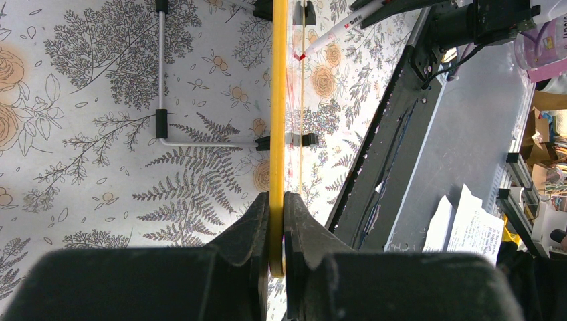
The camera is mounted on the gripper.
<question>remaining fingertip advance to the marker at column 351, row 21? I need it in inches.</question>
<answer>6 in or so.</answer>
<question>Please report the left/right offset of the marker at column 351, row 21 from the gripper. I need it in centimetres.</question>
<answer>I'd say 6 cm to the right.</answer>
